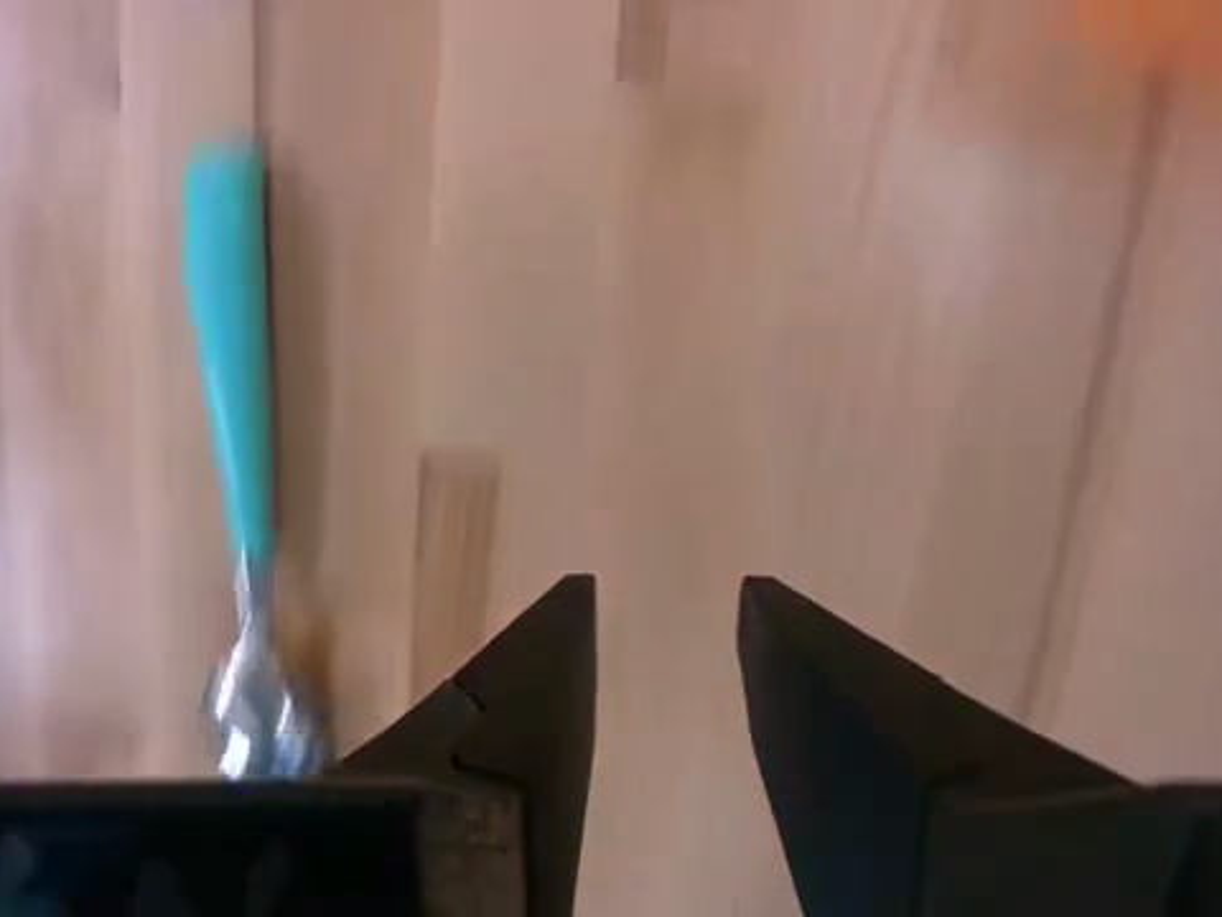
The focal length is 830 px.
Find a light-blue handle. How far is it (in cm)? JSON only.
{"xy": [227, 166], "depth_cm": 21.9}
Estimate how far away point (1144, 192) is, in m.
0.185
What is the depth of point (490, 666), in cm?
7.7
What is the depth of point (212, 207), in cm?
22.0
